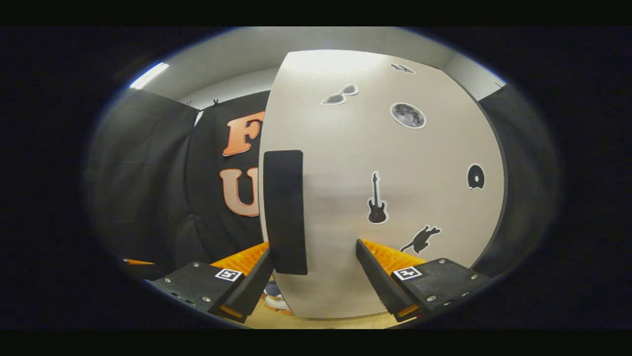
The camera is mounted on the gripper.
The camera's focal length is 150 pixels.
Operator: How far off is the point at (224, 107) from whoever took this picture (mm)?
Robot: 735 mm
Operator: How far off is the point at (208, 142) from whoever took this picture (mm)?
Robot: 752 mm
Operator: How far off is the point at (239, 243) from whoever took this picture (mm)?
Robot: 744 mm
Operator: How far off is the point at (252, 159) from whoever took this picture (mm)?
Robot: 831 mm
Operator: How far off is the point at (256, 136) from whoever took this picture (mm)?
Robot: 822 mm
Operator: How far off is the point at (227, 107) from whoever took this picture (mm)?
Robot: 744 mm
